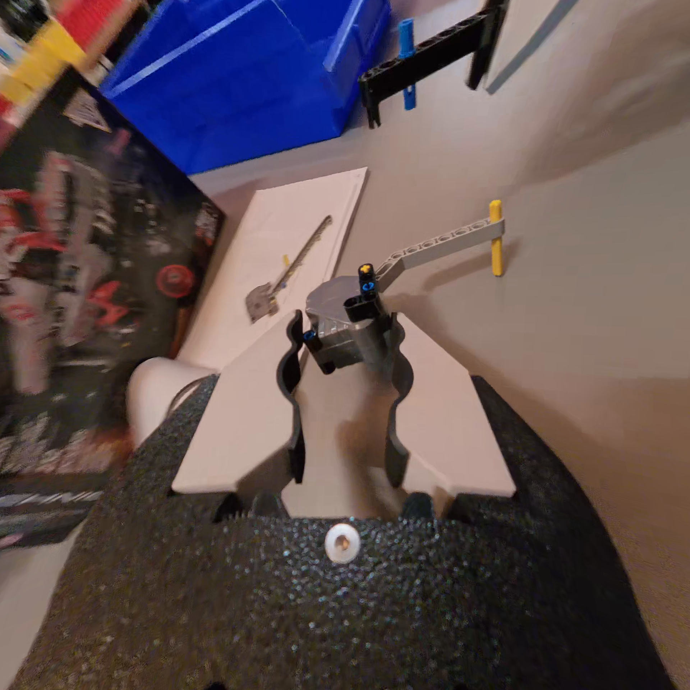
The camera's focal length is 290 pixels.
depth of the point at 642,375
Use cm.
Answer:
11.8 centimeters
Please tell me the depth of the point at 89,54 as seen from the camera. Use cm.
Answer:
122.6 centimeters
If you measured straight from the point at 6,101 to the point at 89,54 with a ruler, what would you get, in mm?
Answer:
396 millimeters
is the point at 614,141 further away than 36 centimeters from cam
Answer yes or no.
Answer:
no
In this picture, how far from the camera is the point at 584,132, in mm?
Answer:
169 millimeters
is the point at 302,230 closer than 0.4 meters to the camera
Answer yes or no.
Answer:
yes
